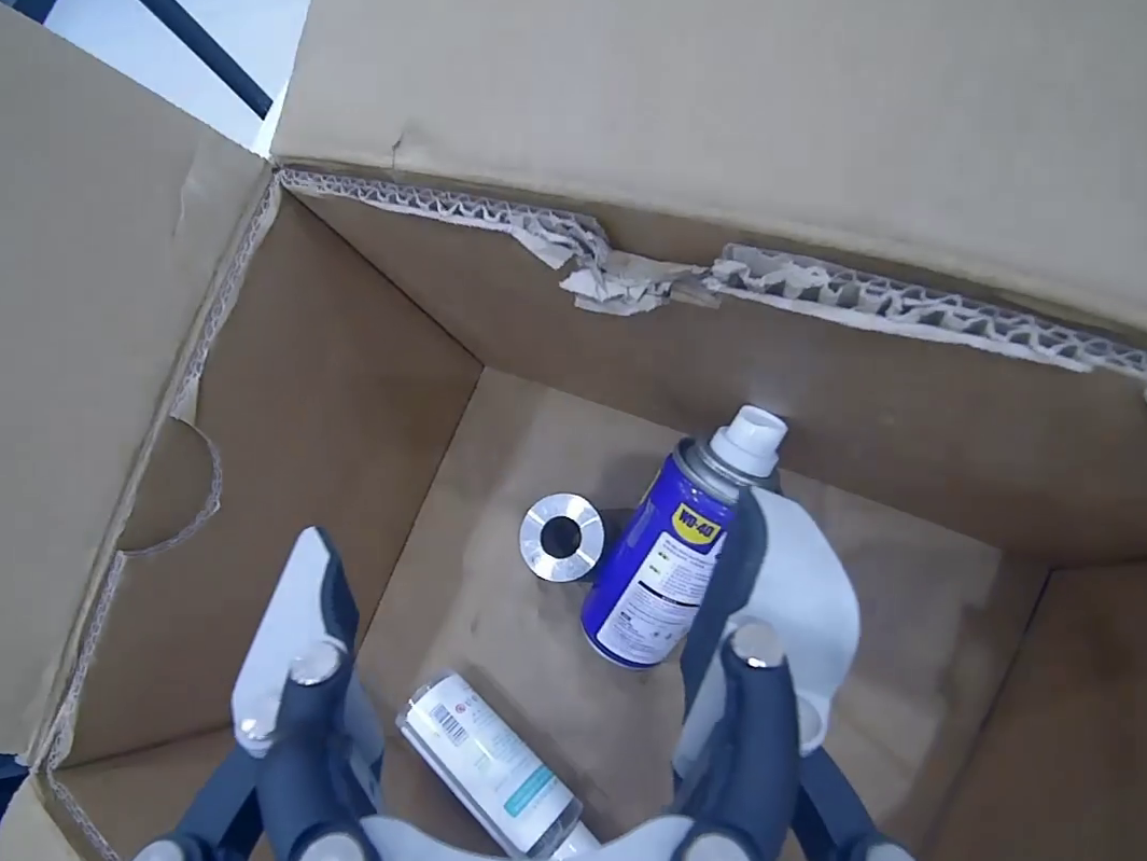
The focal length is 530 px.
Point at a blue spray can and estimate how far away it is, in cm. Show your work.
Location: (663, 564)
Endpoints: (609, 660), (745, 405)
Span in pixels = sqrt((745 - 609)^2 + (660 - 405)^2) = 289 px
Real span ≈ 11.6 cm
Distance from the camera = focal length * real span / span in pixels = 530 * 11.6 / 289 = 21.3 cm
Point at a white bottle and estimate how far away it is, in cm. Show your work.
Location: (491, 768)
Endpoints: (463, 805), (529, 747)
Span in pixels = sqrt((529 - 463)^2 + (805 - 747)^2) = 88 px
Real span ≈ 3.8 cm
Distance from the camera = focal length * real span / span in pixels = 530 * 3.8 / 88 = 22.9 cm
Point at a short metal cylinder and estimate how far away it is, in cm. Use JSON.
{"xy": [561, 537], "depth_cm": 25.6}
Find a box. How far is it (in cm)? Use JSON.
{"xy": [739, 67], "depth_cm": 11.3}
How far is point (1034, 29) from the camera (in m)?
0.085
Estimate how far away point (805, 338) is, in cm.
13.4
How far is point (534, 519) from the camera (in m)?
0.251
